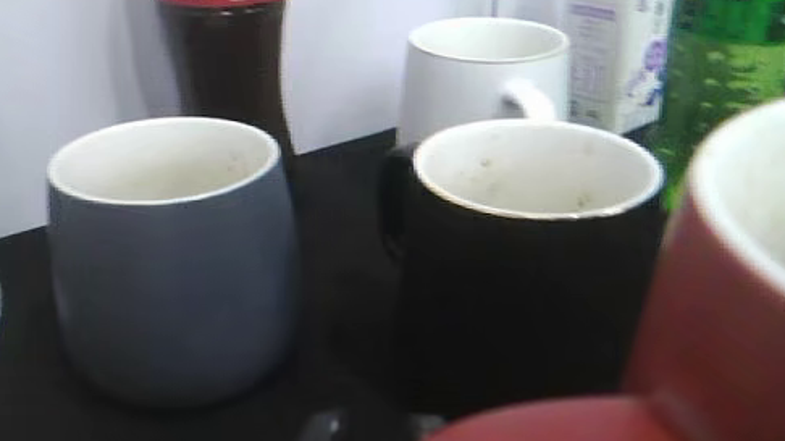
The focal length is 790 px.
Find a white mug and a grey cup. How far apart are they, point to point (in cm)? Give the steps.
White mug: at (477, 68), depth ≈ 36.4 cm
Grey cup: at (172, 228), depth ≈ 24.4 cm
Difference across the image ≈ 13.6 cm
Depth difference = 36.4 - 24.4 = 12.0 cm
Distance = √(difference across the image² + depth difference²) = √(13.6² + 12.0²) = 18.1 cm
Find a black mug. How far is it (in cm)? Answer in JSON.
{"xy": [520, 225], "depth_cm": 22.7}
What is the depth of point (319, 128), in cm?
48.7
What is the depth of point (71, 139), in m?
0.397
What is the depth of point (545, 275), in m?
0.232
